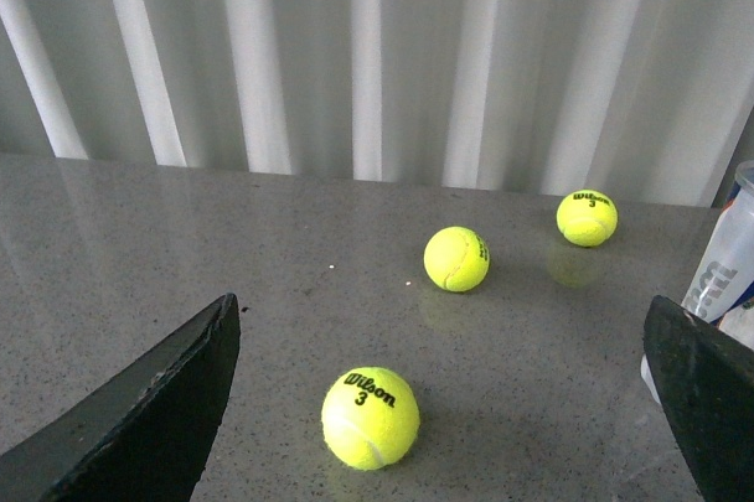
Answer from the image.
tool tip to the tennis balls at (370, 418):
25 centimetres
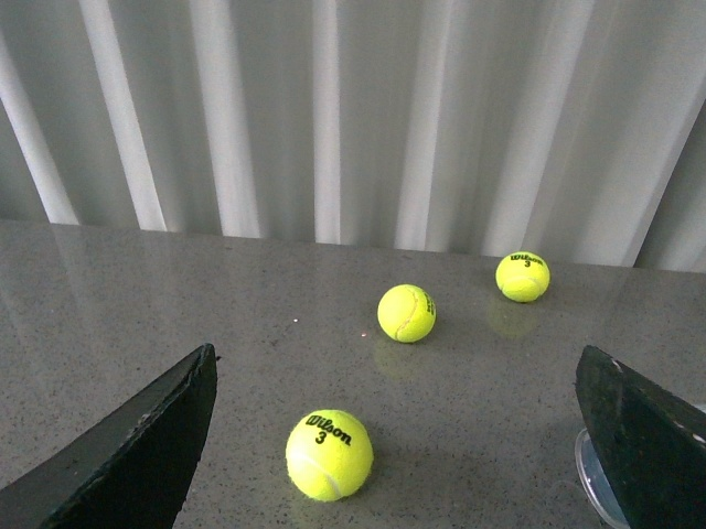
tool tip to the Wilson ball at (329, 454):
25 centimetres
